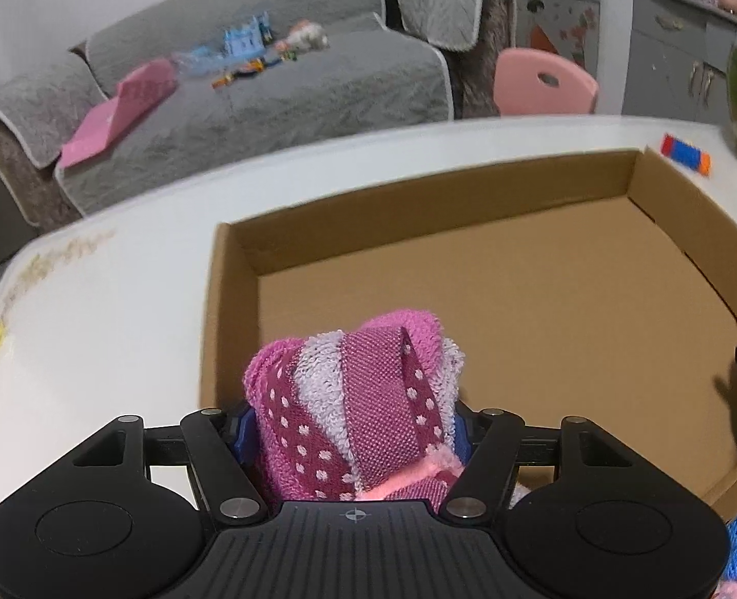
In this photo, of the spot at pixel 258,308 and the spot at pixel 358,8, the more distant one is the spot at pixel 358,8.
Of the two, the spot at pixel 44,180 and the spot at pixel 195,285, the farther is the spot at pixel 44,180.
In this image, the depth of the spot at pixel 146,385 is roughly 8.1 inches.
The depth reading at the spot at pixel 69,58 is 34.2 inches.
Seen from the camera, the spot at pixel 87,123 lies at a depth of 34.2 inches.
